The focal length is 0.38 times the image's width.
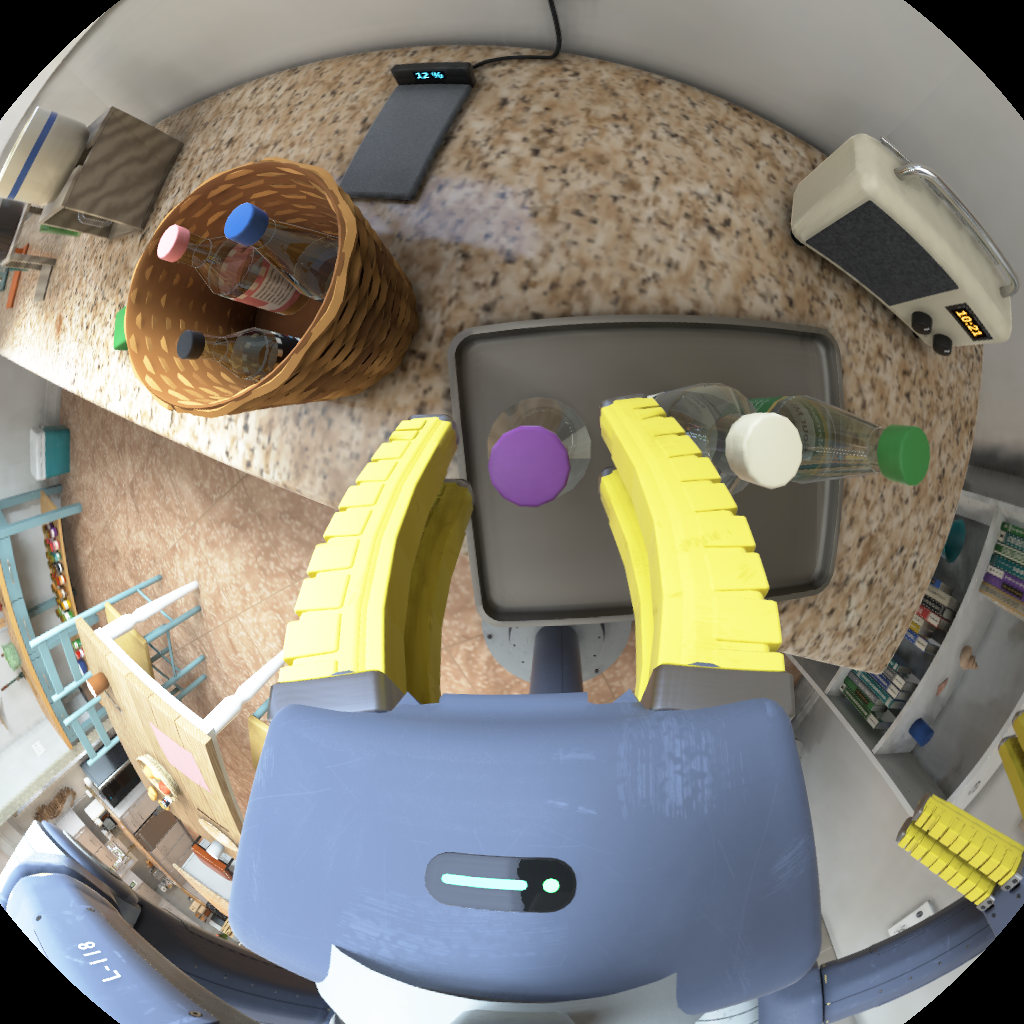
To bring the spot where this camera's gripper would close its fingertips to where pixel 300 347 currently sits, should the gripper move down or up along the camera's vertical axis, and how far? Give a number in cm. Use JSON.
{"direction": "up", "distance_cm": 7.2}

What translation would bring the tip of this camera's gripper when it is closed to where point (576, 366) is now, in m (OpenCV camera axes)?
(0.050, -0.110, 0.180)

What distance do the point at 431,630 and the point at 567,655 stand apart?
3.380 feet

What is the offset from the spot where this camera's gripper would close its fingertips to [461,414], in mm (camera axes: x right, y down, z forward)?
(-51, -66, 185)

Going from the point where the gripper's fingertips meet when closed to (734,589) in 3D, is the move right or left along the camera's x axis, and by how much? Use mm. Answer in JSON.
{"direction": "right", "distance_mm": 35}

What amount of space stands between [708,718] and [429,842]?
4.3 centimetres

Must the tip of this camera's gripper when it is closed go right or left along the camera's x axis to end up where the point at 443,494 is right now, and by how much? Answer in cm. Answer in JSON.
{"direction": "left", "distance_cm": 3.4}

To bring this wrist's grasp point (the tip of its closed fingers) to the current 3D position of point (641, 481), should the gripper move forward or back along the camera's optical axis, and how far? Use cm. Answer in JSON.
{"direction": "back", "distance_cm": 5.0}

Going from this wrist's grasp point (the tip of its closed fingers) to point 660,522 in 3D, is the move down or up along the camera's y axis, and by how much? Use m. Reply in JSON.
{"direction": "down", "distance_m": 0.022}

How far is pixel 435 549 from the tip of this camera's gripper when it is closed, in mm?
49

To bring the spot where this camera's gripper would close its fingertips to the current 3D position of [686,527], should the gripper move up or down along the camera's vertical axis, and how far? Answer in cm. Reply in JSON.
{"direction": "down", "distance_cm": 2.3}

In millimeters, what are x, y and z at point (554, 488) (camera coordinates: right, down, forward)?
(14, -8, 130)

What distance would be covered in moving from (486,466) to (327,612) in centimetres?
28.7

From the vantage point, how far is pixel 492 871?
0.034 metres

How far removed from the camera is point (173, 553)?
1554 mm

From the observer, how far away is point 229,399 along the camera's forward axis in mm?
190

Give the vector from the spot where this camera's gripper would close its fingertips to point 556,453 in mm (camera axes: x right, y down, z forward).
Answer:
(7, 0, -19)

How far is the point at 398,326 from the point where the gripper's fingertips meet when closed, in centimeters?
21.2

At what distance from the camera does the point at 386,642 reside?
2.79 inches

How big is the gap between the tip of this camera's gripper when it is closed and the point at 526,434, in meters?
0.020
